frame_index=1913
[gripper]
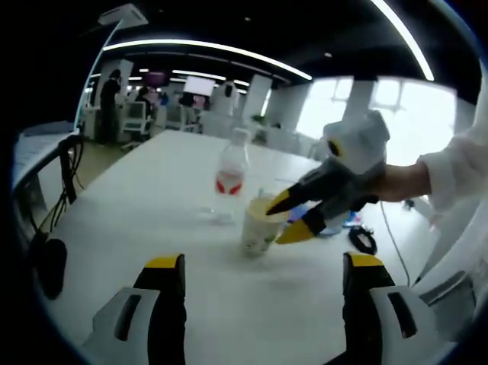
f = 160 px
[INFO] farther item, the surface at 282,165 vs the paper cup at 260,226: the surface at 282,165
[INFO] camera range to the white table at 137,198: 10.8 in
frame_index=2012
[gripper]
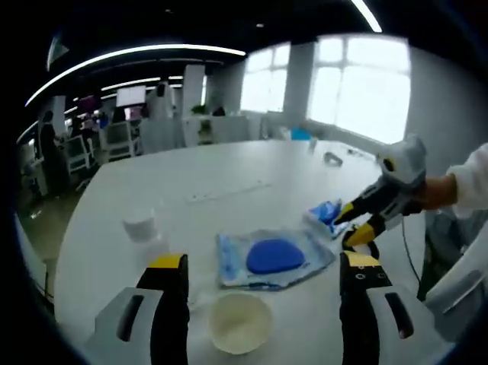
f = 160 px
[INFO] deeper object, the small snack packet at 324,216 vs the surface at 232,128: the surface at 232,128
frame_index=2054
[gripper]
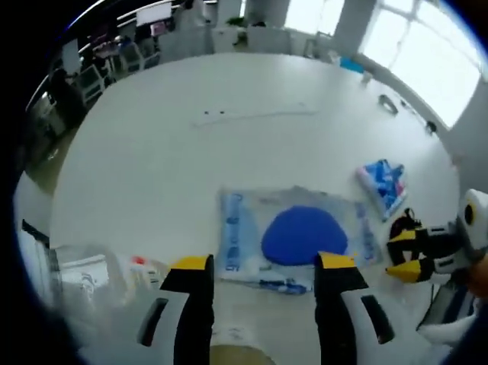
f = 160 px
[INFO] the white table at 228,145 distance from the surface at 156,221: 6.4 in
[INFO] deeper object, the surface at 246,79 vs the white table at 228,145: the surface at 246,79
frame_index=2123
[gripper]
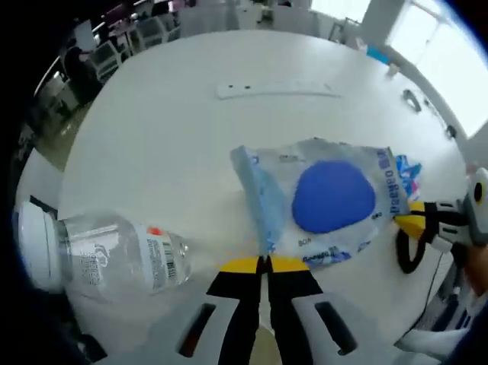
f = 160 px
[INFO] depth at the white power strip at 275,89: 11.2 in
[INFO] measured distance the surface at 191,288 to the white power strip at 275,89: 14.2 in
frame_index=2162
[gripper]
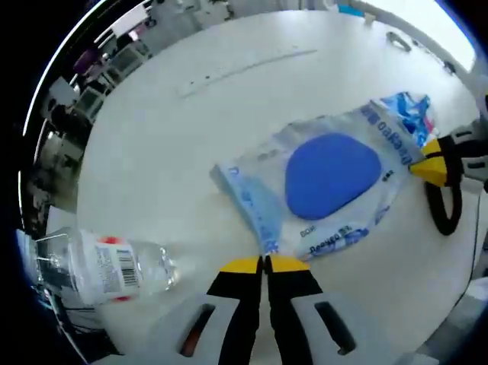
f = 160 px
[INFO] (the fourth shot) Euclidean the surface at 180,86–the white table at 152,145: 6.4 in
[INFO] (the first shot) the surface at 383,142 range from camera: 5.3 in
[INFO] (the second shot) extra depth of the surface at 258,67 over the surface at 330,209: 110.3 in
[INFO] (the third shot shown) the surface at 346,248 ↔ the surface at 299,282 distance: 3.0 in
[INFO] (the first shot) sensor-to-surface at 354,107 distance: 100.8 in
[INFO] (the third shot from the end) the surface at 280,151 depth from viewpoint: 10.3 in
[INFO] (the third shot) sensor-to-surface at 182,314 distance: 1.9 in
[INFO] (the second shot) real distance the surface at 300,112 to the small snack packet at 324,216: 109.1 in
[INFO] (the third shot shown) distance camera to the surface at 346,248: 7.1 in
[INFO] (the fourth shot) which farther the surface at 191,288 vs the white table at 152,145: the white table at 152,145
